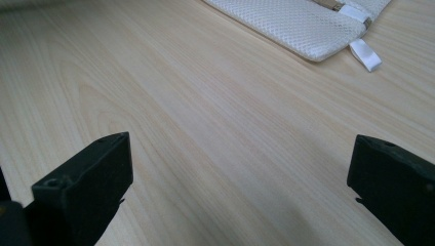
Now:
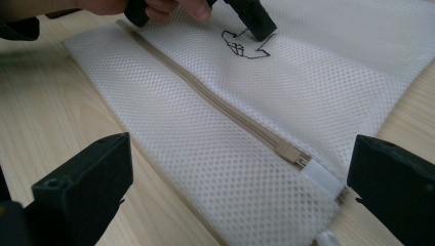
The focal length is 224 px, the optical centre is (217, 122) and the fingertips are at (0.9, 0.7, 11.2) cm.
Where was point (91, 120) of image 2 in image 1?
[90, 100]
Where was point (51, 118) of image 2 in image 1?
[47, 97]
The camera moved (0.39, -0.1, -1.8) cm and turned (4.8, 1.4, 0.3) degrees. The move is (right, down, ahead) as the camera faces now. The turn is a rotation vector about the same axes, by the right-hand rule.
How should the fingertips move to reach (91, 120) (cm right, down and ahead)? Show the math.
Match in image 1: (90, 100)
Lens distortion: small
With the camera's turn undone = (90, 100) rotated by (-4.8, -1.4, -0.3) degrees = (83, 119)
Disparity in x = 83 - 91 = -8 px, too small to triangulate
Depth by eye ≈ 19.0 cm
Right of the camera = (x - centre x) · depth / focal length = (91 - 217) · 19.0 / 224 = -10.7 cm
Down from the camera = (y - centre y) · depth / focal length = (120 - 122) · 19.0 / 224 = -0.2 cm
From the fingertips = (right, down, depth) - fingertips = (-10.7, -0.2, 19.0) - (0.9, 0.7, 11.2) = (-11.6, -0.9, 7.8) cm
Between the fingers? no
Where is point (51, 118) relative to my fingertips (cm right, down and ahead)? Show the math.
Match in image 1: (47, 97)
Lens distortion: small
With the camera's turn undone = (47, 97) rotated by (-4.8, -1.4, -0.3) degrees = (39, 116)
Disparity in x = 39 - 51 = -12 px
Pixels from centre = 39 - 217 = -178 px
Depth = (focal length · move right - pixels from centre · move ahead) / disparity = (224 · 0.39 - (-178) · (-1.8)) / (-12) = (87.36 - 320.4) / (-12) = -233.04 / (-12) = 19.4 cm
Right of the camera = (x - centre x) · depth / focal length = (51 - 217) · 19.4 / 224 = -14.4 cm
Down from the camera = (y - centre y) · depth / focal length = (118 - 122) · 19.4 / 224 = -0.3 cm
From the fingertips = (right, down, depth) - fingertips = (-14.4, -0.3, 19.4) - (0.9, 0.7, 11.2) = (-15.3, -1.0, 8.2) cm
Between the fingers? no
